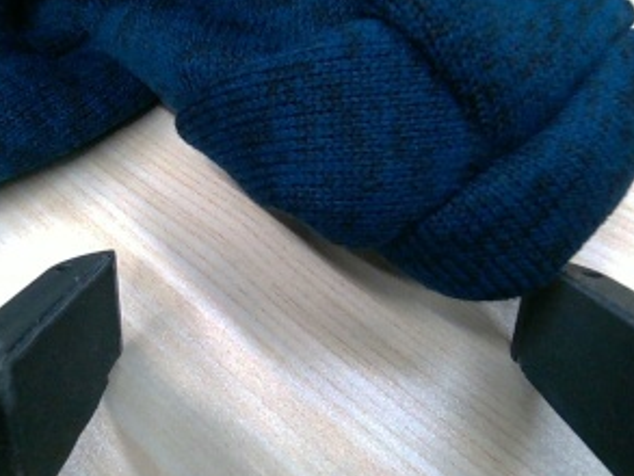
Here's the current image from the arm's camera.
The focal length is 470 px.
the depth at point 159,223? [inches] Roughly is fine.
4
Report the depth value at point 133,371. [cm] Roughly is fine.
10
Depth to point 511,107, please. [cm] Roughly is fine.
8
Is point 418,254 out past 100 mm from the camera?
no
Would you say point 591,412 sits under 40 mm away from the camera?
no
